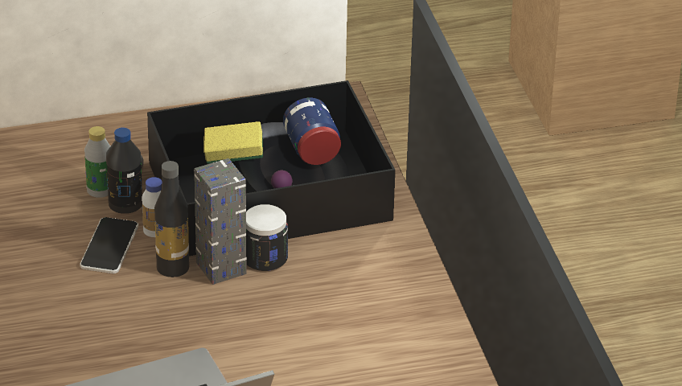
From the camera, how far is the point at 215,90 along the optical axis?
516.1 centimetres

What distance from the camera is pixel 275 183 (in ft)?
15.22

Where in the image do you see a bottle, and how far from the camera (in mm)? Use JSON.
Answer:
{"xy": [96, 162], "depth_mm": 4670}

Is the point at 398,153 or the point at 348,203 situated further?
the point at 398,153

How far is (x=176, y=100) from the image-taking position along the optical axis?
5.15 meters

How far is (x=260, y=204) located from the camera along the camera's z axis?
4562mm

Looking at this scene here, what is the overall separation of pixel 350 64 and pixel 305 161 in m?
1.75

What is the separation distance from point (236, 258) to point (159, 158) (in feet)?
0.98

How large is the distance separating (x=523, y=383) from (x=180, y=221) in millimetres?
698

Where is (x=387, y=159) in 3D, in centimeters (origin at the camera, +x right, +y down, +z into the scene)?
(8.6, -6.2, 463.4)

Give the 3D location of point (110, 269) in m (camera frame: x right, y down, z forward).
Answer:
(-0.420, 0.140, 4.536)

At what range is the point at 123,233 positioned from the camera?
4621 millimetres

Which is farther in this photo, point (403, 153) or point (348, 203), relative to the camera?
point (403, 153)

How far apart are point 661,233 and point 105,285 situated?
181.9 cm

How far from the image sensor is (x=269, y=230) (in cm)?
449.5

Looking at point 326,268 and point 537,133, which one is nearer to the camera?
point 326,268

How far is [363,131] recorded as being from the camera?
187.81 inches

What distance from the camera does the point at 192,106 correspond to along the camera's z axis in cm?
475.6
